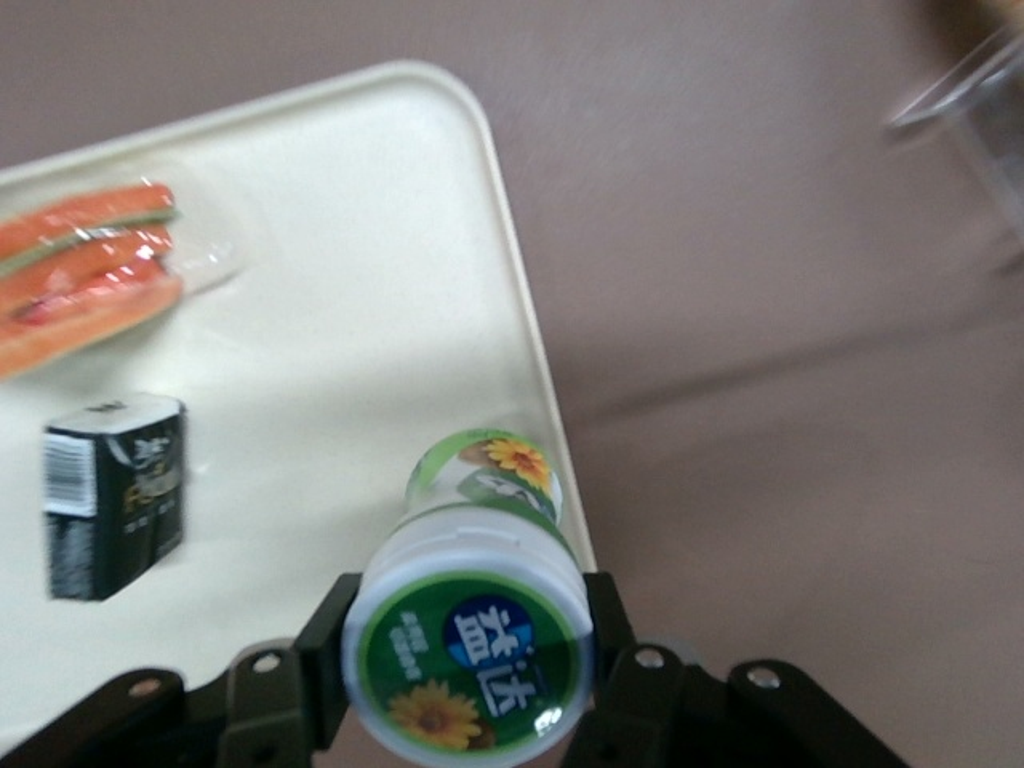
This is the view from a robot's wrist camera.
Prompt: Between the wrapped sandwich and the image centre, which has the larger pixel x-coordinate, the object or the centre?
Response: the centre

Prompt: From which side should air be blown at the wrapped sandwich to move it toward the photo's middle, right or left?
Response: left

Prompt: If a sonar at the camera pinged, whose echo would come back first, the green gum or the wrapped sandwich?
Response: the green gum

Prompt: Someone says the green gum is nearer to the camera than the wrapped sandwich. Are they right?
Response: yes

Prompt: With the gripper at the image centre, which of its sides is more likely to bump the tray at 320,320, right or left?
Response: left

Prompt: Swinging the camera left or right would put the small black box at 109,493 closer to the centre of view. Which is it?
Response: left

